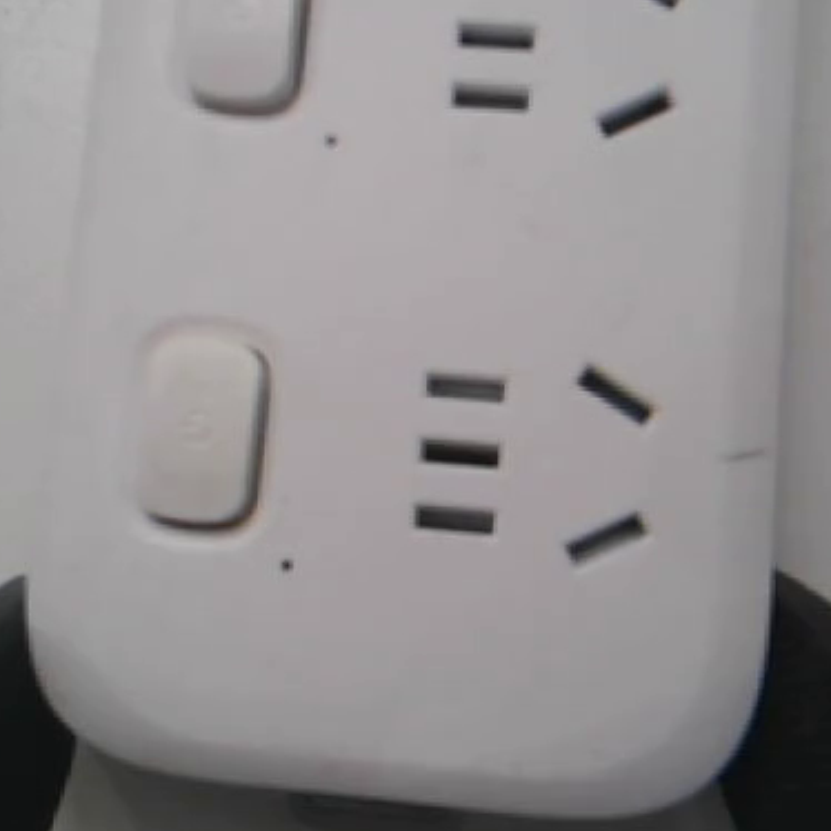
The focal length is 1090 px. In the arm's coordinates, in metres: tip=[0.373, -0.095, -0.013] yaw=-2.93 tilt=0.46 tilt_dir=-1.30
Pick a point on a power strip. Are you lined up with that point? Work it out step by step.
Power strip: at (414, 481)
Spot straight below the gripper: (402, 697)
Offset right in the picture ≈ 0.002 m
Offset up in the picture ≈ 0.023 m
Picture right, in the arm's axes = (cos(yaw), sin(yaw)) = (cos(-2.93), sin(-2.93)) = (-0.978, -0.210)
Picture up, in the arm's axes = (-sin(yaw), cos(yaw)) = (0.210, -0.978)
Move = offset right × picture right + offset up × picture up = 0.002 × (-0.978, -0.210) + 0.023 × (0.210, -0.978) = (0.003, -0.023) m
Goal = tip + move = (0.373, -0.095) + (0.003, -0.023) = (0.376, -0.118) m
Distance to move = √(0.003² + (-0.023)²) = 0.023 m
Lined up (within 0.02 m)? 0.023 ≥ 0.02, so no
